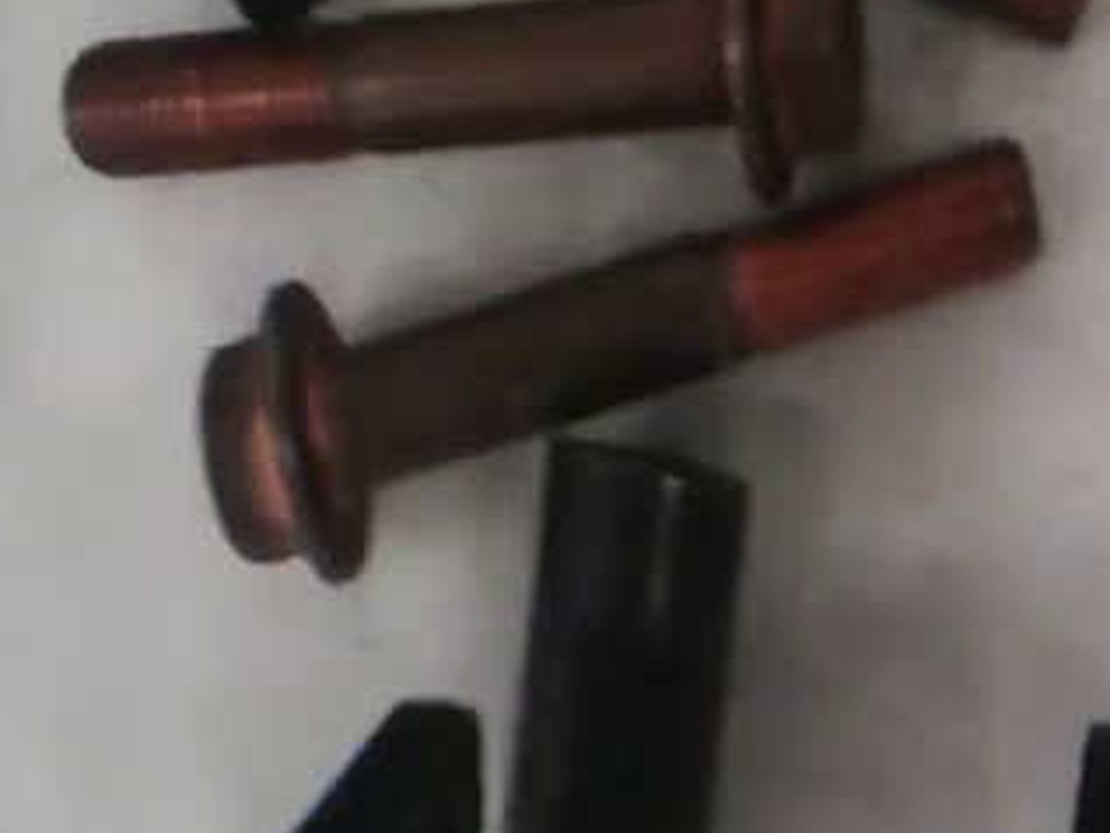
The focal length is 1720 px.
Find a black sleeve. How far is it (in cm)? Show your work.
Location: (625, 726)
Edges: (518, 717), (719, 741)
Size in the image = sqrt((719 - 518)^2 + (741 - 717)^2) = 202 px
Actual size: about 1.7 cm
Distance from the camera = focal length * actual size / size in the image = 1720 * 1.7 / 202 = 14.5 cm
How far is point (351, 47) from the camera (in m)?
0.151
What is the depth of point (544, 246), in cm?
15.7
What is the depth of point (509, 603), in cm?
15.6
